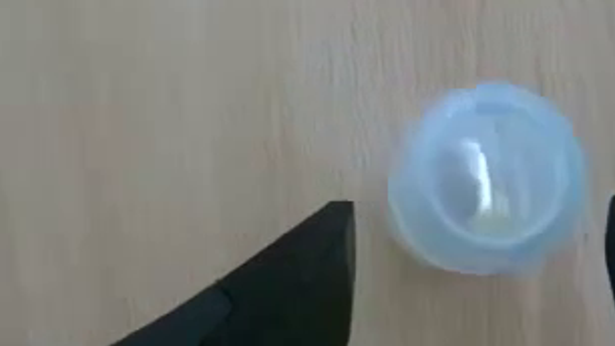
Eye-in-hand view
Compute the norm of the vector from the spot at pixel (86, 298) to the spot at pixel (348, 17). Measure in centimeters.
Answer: About 17.8 centimeters
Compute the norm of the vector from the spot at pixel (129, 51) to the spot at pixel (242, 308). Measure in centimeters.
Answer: About 28.2 centimeters
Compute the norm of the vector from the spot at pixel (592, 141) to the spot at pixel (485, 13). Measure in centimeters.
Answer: About 8.5 centimeters
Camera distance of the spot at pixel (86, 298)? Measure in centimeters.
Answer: About 31.8 centimeters
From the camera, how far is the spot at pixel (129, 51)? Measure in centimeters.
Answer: About 33.3 centimeters
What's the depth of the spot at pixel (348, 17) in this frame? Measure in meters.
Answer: About 0.327 meters
